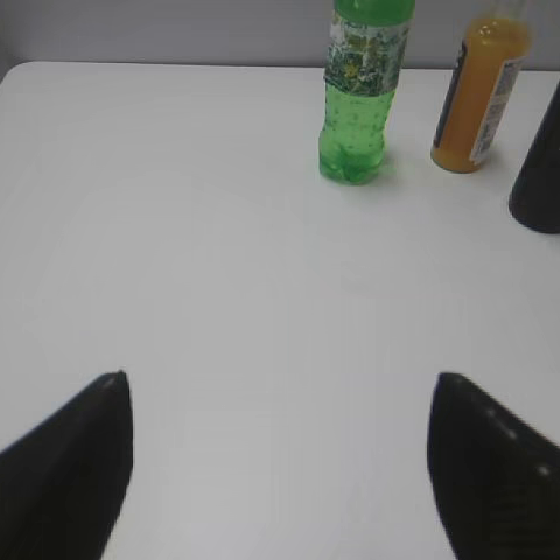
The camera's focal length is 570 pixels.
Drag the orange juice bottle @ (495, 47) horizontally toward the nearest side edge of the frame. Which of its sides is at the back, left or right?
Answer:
left
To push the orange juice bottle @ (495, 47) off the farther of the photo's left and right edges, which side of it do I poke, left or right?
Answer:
right
